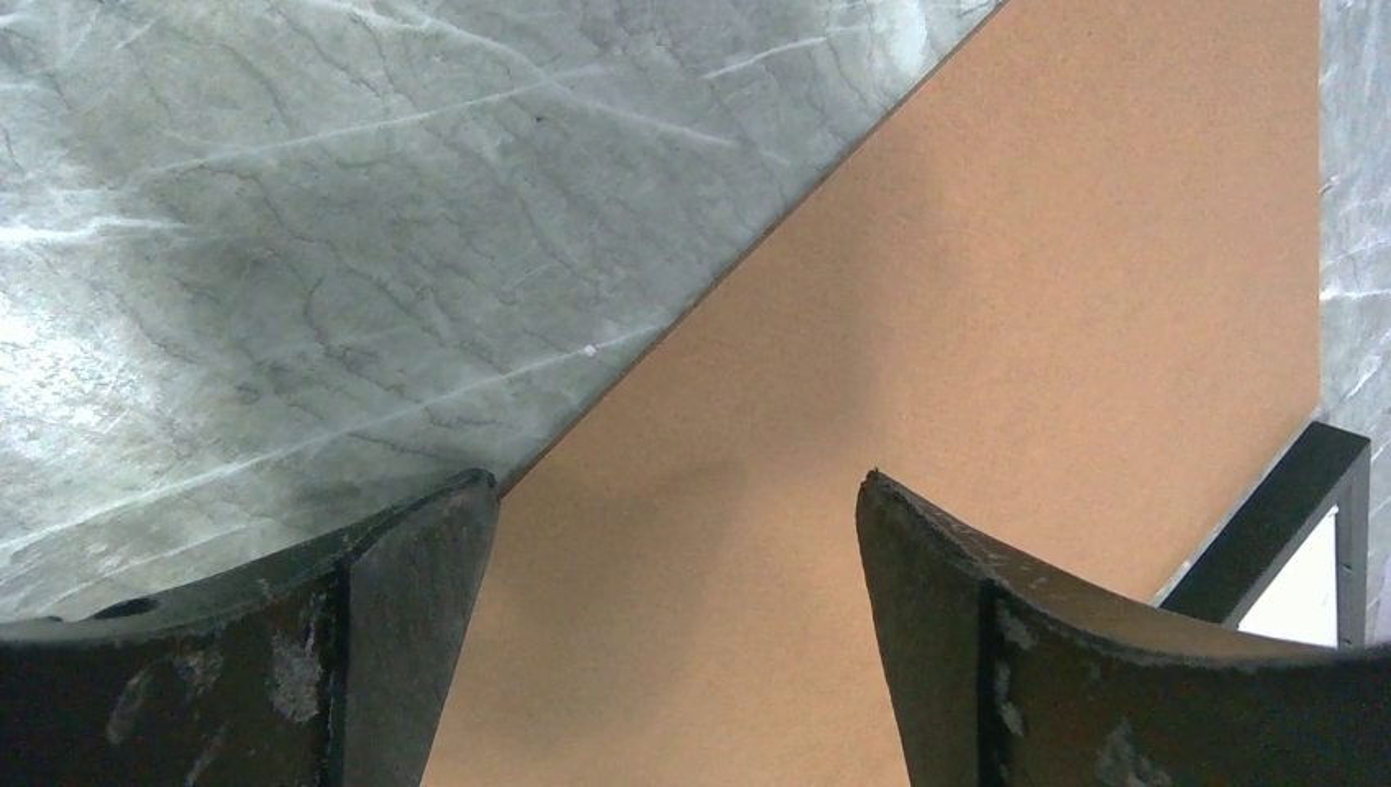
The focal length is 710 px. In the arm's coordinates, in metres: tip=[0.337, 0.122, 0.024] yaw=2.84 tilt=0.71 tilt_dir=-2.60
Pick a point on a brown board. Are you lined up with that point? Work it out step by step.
Brown board: pixel (1011, 327)
Going straight down, the gripper lands at: (627, 446)
Gap right in the picture ≈ 0.127 m
Gap up in the picture ≈ 0.012 m
Picture right, in the arm's axes = (cos(yaw), sin(yaw)) = (cos(2.84), sin(2.84)) = (-0.955, 0.297)
Picture up, in the arm's axes = (-sin(yaw), cos(yaw)) = (-0.297, -0.955)
Move = gap right × picture right + gap up × picture up = 0.127 × (-0.955, 0.297) + 0.012 × (-0.297, -0.955) = (-0.125, 0.026) m
Goal = tip + move = (0.337, 0.122) + (-0.125, 0.026) = (0.212, 0.148) m
Distance to move = √((-0.125)² + 0.026²) = 0.128 m
Lined up (within 0.02 m)? 0.128 ≥ 0.02, so no
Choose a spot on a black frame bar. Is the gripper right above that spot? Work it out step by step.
Black frame bar: pixel (1316, 482)
Going straight down, the gripper lands at: (627, 446)
Gap right in the picture ≈ 0.375 m
Gap up in the picture ≈ -0.099 m
Picture right, in the arm's axes = (cos(yaw), sin(yaw)) = (cos(2.84), sin(2.84)) = (-0.955, 0.297)
Picture up, in the arm's axes = (-sin(yaw), cos(yaw)) = (-0.297, -0.955)
Move = gap right × picture right + gap up × picture up = 0.375 × (-0.955, 0.297) + (-0.099) × (-0.297, -0.955) = (-0.329, 0.206) m
Goal = tip + move = (0.337, 0.122) + (-0.329, 0.206) = (0.008, 0.328) m
Distance to move = √((-0.329)² + 0.206²) = 0.388 m
Lined up (within 0.02 m)? 0.388 ≥ 0.02, so no
